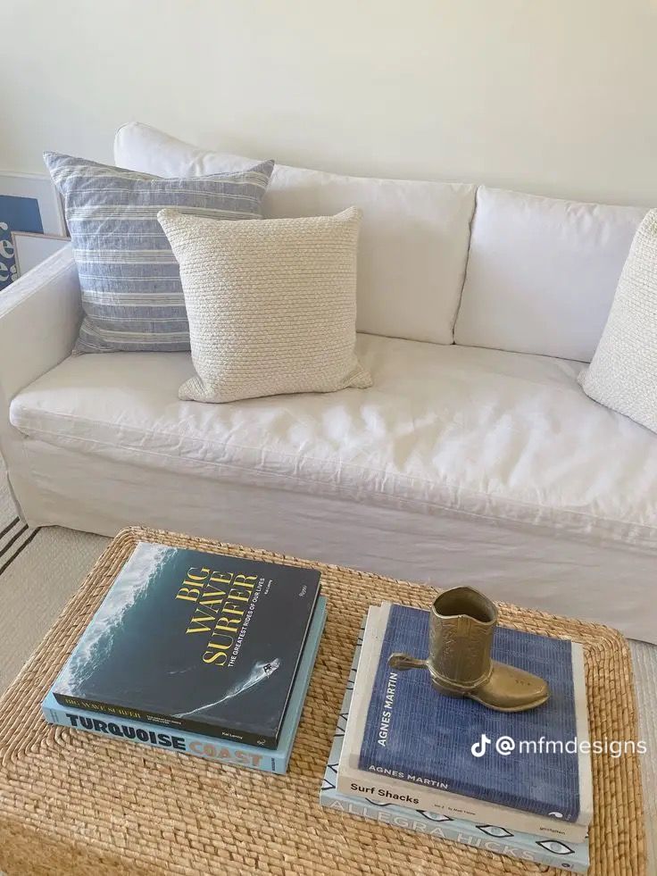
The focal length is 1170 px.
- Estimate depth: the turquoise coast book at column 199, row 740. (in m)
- It's 1.72 meters away.
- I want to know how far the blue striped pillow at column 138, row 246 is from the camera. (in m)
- The depth is 2.45 meters.
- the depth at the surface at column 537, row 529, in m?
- Depth: 2.22 meters.
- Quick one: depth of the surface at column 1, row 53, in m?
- Around 2.93 meters.
